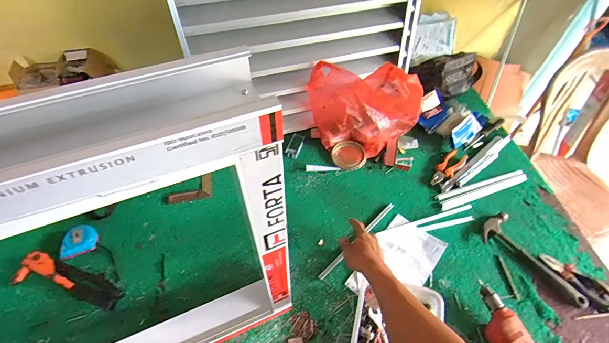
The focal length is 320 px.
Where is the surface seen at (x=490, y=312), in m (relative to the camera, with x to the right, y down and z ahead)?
(0.389, 0.296, 0.672)

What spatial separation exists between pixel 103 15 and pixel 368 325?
109.6 cm

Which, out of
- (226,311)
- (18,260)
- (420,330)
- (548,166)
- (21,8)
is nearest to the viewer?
(420,330)

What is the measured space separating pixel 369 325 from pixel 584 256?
1.885 ft

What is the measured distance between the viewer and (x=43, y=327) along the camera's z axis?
2.136ft

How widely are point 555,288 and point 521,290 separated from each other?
75 millimetres

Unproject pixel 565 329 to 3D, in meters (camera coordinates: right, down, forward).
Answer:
(0.550, 0.333, 0.676)

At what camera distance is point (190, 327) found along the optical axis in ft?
2.114

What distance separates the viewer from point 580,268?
0.747 m

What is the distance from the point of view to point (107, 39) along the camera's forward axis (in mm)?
1004

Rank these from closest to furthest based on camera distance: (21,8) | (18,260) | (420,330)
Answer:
1. (420,330)
2. (18,260)
3. (21,8)

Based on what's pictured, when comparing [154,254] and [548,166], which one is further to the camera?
[548,166]

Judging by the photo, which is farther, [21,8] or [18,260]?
[21,8]

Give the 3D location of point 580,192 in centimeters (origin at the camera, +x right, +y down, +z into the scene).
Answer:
(109.4, 8.4, 127.2)

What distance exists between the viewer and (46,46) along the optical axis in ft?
3.334

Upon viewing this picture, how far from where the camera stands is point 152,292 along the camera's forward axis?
0.703m

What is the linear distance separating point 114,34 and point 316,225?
84.7cm

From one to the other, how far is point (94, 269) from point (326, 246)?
53.2 centimetres

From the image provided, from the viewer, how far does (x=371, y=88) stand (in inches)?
31.01

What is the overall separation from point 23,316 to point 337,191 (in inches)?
29.26

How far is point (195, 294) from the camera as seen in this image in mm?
700

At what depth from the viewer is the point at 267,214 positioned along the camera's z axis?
0.323 meters

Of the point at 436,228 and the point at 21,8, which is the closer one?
the point at 436,228
